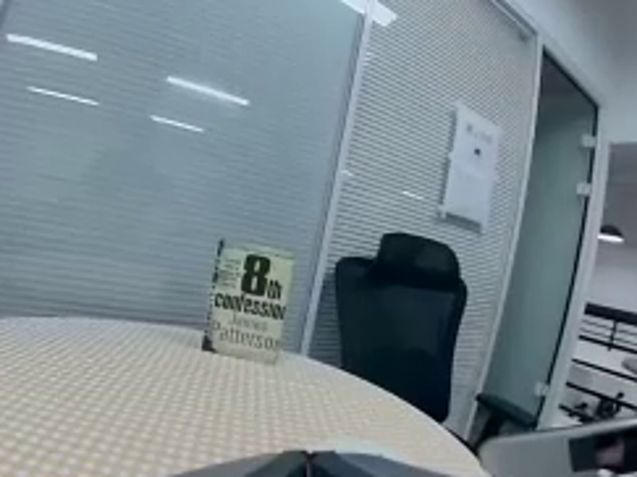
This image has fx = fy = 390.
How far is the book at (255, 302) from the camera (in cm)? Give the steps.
Real size ~ 16.5 cm
Endpoints: (211, 295), (286, 307)
Size in pixels = sqrt((286 - 211)**2 + (307 - 295)**2) = 76 px
Distance = focal length * real size / size in pixels = 390 * 16.5 / 76 = 84.7 cm
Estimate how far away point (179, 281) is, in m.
1.089
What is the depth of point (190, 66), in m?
1.012
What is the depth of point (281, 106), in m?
1.157
